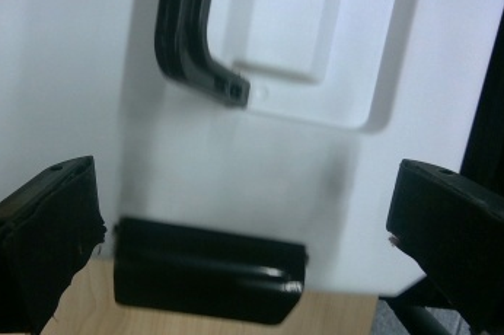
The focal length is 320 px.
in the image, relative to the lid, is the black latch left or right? right
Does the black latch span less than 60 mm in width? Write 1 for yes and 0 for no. 1
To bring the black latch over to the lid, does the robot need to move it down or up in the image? up
